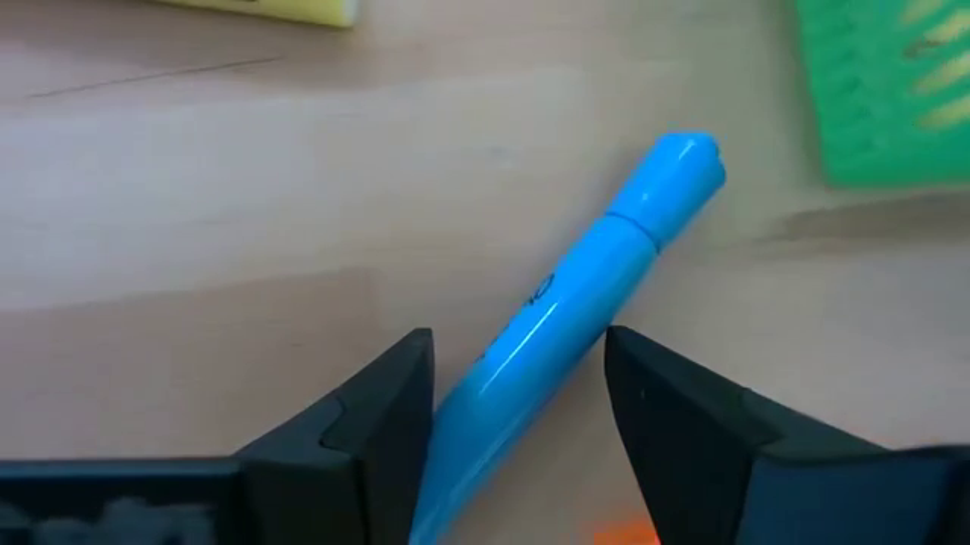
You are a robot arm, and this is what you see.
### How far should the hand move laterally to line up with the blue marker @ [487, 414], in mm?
Left 9 mm.

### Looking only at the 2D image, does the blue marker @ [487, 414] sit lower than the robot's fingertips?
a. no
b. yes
b

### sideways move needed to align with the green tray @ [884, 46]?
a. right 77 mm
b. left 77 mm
a

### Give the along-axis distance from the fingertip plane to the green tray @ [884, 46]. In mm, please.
20 mm.

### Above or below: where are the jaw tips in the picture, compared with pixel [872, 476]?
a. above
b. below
a

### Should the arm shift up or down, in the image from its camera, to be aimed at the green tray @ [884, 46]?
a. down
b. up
b

